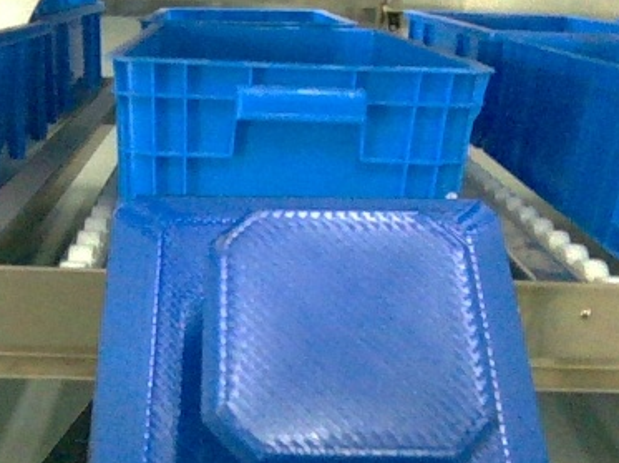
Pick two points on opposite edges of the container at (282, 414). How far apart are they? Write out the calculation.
True size ≈ 4.3 cm
Edges: (93, 414), (538, 414)
Apparent size = 538 - 93 = 445 px
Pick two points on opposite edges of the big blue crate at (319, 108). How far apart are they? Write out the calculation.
True size ≈ 29.9 cm
Edges: (118, 110), (478, 108)
Apparent size = √((478 - 118)² + (110 - 108)²) = 360 px
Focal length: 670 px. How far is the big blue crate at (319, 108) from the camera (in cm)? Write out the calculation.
Depth = focal length × true size / apparent size = 670 × 29.9 / 360 = 55.6 cm
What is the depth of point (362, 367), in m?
0.060
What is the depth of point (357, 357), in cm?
6.1
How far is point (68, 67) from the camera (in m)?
1.060
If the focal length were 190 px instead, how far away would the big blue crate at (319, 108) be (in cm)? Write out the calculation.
Depth = focal length × true size / apparent size = 190 × 29.9 / 360 = 15.8 cm
